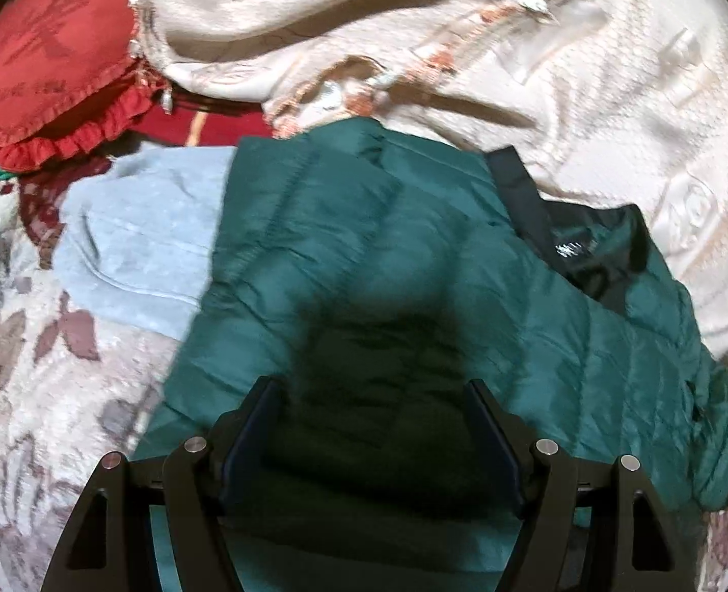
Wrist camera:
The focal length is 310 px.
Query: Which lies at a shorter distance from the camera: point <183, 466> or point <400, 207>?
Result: point <183, 466>
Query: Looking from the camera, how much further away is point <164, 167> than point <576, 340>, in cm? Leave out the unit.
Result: 5.3
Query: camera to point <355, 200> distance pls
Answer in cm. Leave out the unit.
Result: 16.6
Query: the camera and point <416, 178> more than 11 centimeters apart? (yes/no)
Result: yes
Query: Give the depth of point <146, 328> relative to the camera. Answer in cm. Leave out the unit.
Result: 15.4
